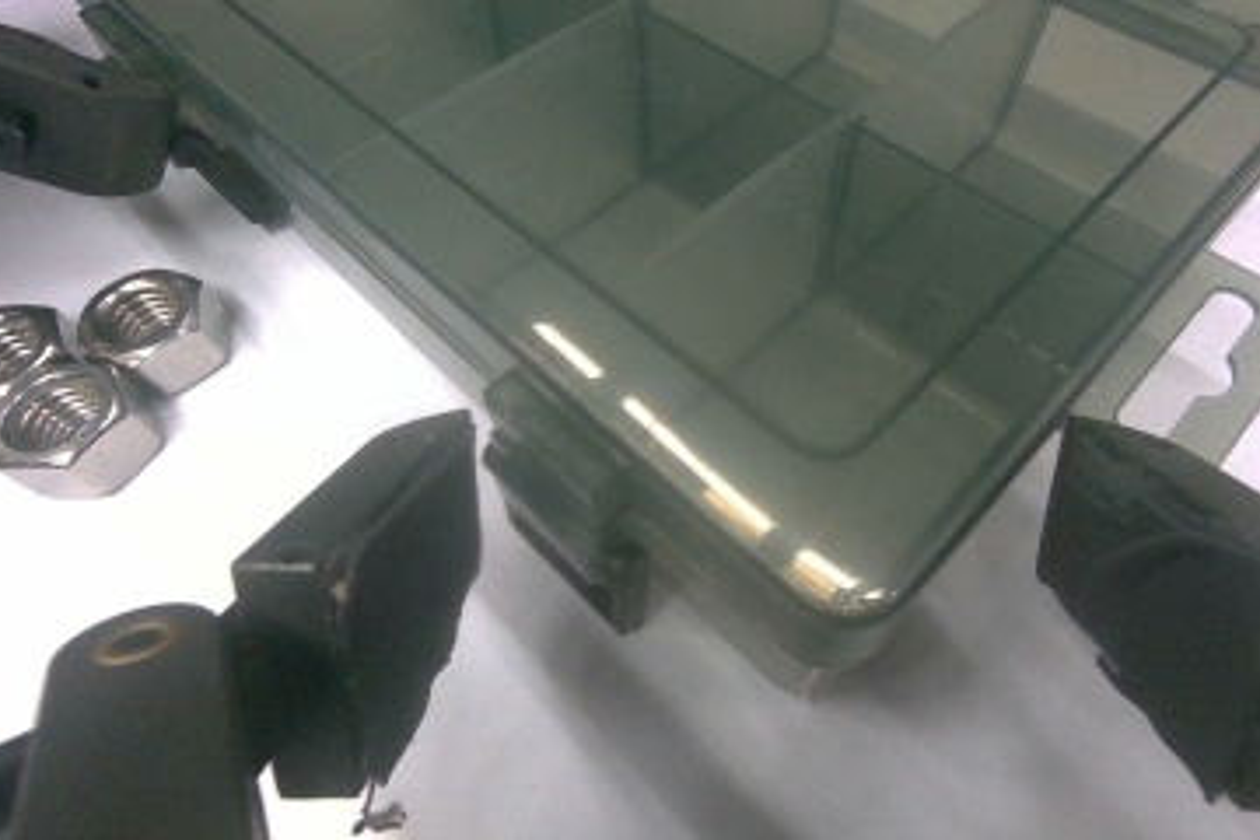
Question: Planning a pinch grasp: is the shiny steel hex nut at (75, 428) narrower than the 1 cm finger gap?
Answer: Nope

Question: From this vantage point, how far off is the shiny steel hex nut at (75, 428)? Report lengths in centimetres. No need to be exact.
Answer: Approximately 13 cm

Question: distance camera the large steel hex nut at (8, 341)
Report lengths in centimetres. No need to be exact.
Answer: Approximately 13 cm

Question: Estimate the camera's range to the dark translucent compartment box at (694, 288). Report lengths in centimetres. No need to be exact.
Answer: Approximately 10 cm

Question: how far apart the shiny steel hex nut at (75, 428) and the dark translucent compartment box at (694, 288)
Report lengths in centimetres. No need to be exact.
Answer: Approximately 11 cm

